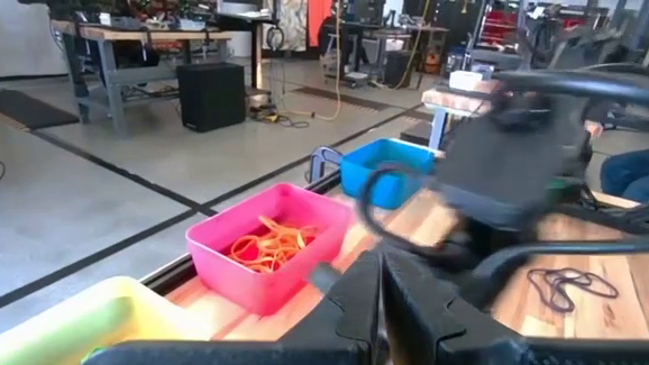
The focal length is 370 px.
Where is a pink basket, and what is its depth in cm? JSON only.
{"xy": [261, 291], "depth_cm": 36.7}
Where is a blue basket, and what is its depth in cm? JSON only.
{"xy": [395, 186], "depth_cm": 61.1}
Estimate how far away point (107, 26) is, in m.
2.850
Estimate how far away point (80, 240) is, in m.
1.825
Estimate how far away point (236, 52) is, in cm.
435.3
